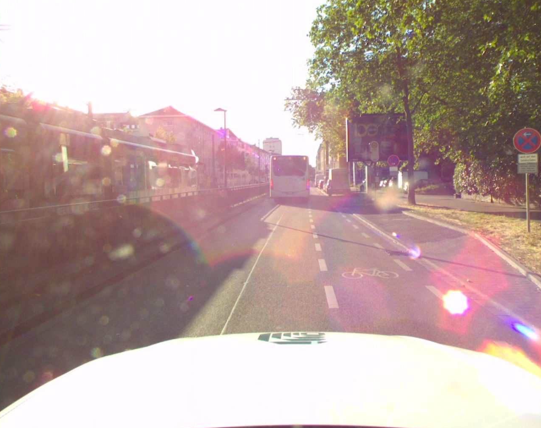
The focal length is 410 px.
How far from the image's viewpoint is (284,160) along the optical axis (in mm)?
25493

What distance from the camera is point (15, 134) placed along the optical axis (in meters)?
8.71

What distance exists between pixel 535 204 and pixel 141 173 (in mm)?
17428

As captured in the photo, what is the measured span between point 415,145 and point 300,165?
7.07 m

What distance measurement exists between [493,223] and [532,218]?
14.0 ft

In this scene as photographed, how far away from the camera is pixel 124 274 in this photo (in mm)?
6504

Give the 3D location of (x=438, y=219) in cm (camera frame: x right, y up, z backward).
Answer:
(554, -17, -1332)

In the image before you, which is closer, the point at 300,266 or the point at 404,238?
the point at 300,266

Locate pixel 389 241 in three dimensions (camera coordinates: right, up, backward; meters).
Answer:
(2.97, -0.65, -10.11)

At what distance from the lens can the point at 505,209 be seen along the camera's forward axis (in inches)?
720

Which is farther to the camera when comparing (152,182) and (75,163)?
(152,182)

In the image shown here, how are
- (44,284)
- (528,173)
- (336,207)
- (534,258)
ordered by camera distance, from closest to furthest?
1. (44,284)
2. (534,258)
3. (528,173)
4. (336,207)

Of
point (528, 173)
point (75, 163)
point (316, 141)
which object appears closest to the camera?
point (75, 163)

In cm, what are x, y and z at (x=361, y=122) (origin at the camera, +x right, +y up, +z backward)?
(555, 544, -2416)

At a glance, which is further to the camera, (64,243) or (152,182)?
(152,182)

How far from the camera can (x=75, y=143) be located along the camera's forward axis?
11.0 meters

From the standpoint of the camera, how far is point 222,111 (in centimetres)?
1854

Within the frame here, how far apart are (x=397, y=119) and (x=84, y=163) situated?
51.4 feet

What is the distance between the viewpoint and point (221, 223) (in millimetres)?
14080

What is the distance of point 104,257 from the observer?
22.8ft

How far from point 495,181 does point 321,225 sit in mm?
12509

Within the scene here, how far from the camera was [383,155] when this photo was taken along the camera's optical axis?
954 inches

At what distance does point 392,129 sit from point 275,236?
15723 millimetres
